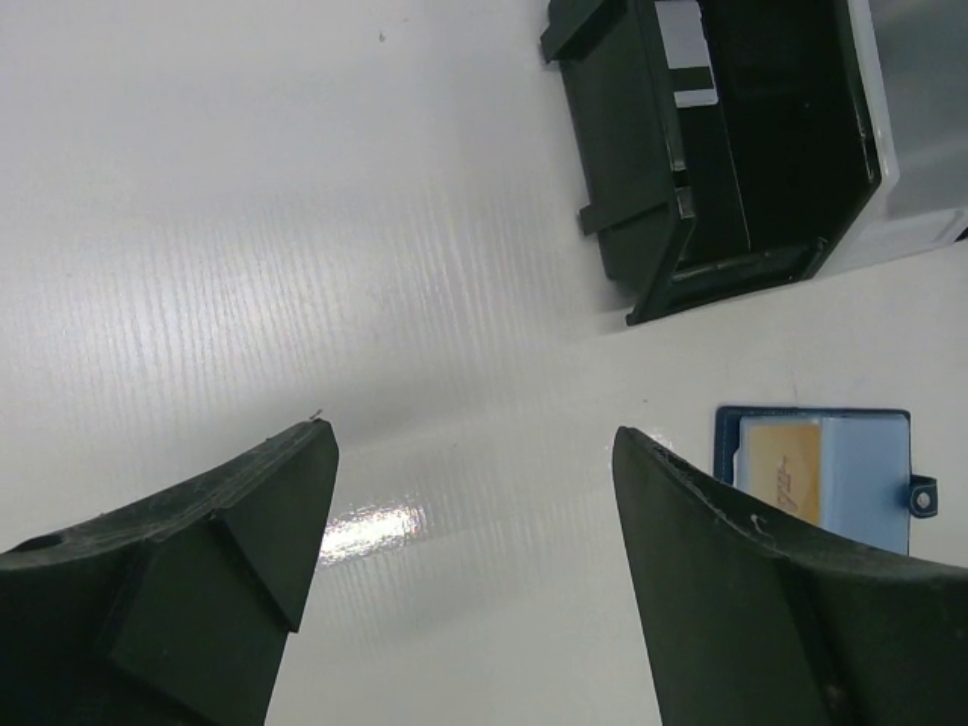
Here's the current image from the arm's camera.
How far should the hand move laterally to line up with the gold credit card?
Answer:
Right by 172 mm
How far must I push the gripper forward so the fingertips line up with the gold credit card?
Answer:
100 mm
